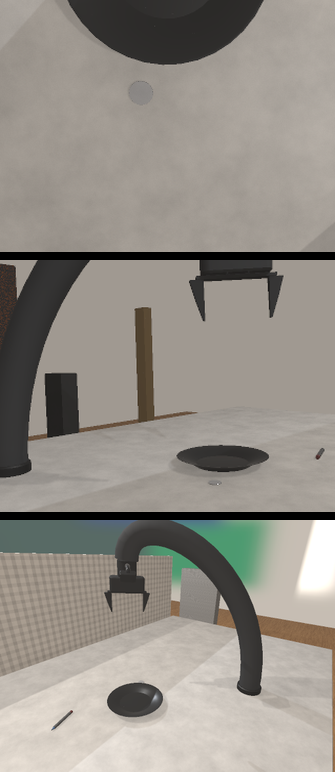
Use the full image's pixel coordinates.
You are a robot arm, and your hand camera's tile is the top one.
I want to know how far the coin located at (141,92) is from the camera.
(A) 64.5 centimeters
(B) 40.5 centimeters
B
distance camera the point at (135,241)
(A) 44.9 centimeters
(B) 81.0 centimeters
A
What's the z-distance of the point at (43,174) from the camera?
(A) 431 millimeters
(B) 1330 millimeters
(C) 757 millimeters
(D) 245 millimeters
A
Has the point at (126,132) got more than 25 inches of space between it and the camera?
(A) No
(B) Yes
A
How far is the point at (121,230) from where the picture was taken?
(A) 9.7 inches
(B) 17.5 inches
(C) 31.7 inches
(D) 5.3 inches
B
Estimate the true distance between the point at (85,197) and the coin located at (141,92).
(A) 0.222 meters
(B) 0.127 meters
B
